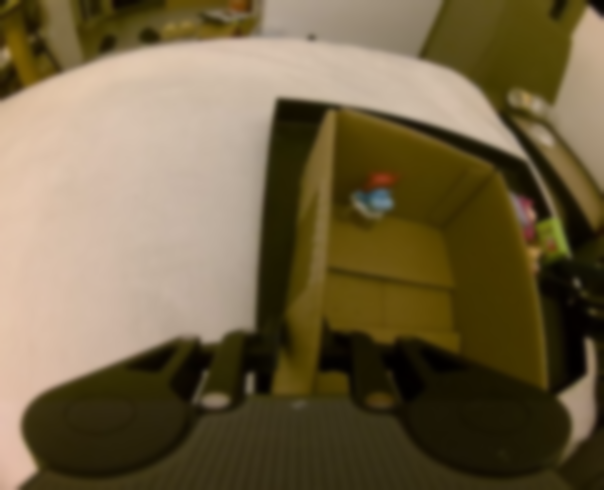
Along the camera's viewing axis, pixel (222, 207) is 25.3 cm out.
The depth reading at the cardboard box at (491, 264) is 18.5 cm.
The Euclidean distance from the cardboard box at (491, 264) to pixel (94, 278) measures 33.7 cm.
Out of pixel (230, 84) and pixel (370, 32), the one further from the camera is pixel (370, 32).
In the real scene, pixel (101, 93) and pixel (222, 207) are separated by 32.8 cm, point to point.
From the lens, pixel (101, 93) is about 32.5 cm away.
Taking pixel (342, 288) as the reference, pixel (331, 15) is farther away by 81.2 cm.
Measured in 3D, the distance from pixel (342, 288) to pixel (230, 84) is 32.3 cm.
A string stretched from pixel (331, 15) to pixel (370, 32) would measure 24.2 cm.
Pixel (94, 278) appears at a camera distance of 20.5 cm.
